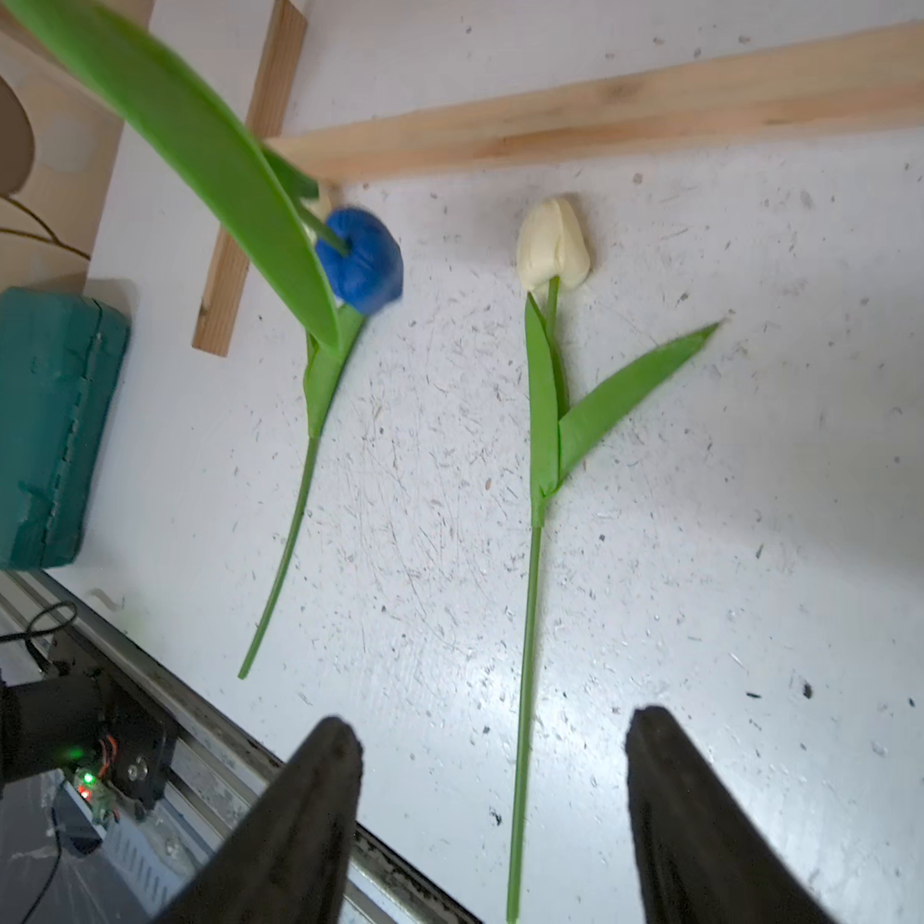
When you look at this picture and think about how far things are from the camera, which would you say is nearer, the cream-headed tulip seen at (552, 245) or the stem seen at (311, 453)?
the cream-headed tulip
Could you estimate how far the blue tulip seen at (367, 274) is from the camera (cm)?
19.6 cm
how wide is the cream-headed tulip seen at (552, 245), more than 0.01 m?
yes
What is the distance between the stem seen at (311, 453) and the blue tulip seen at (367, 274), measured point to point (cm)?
18.1 cm
